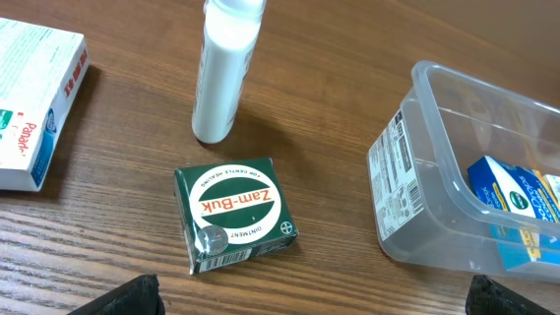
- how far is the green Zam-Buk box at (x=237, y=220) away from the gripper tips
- Roughly 10.3cm.
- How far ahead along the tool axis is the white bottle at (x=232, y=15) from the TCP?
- Roughly 12.8cm.
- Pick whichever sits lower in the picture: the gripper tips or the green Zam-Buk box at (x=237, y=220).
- The gripper tips.
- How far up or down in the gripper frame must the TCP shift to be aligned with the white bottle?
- Up by 7.6cm.
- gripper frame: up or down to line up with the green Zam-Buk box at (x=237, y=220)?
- Down.
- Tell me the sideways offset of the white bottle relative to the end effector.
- Left by 4.6cm.
